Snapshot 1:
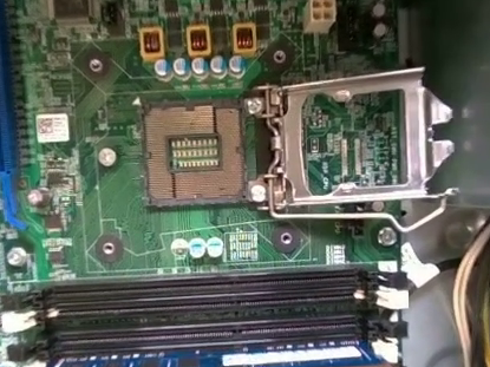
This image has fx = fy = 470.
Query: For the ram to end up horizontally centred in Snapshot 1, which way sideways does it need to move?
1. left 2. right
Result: 2
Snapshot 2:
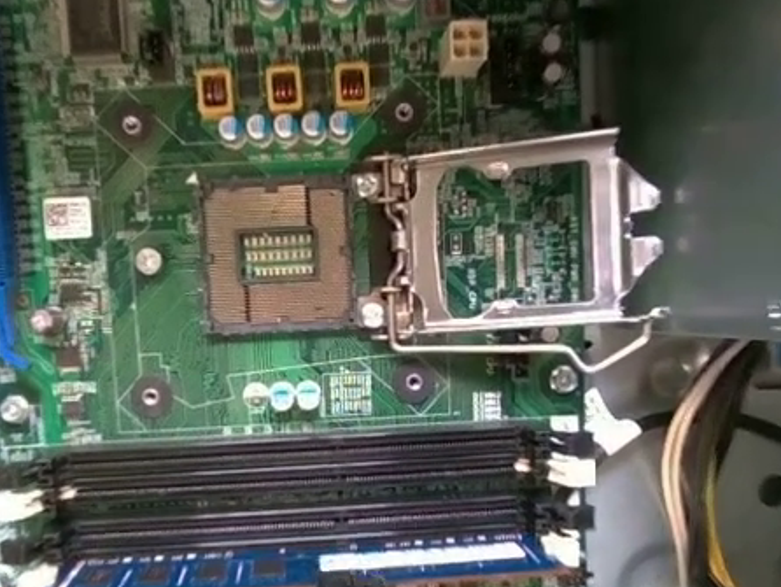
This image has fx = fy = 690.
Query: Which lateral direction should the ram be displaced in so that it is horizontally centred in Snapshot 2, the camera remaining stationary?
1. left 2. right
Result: 2
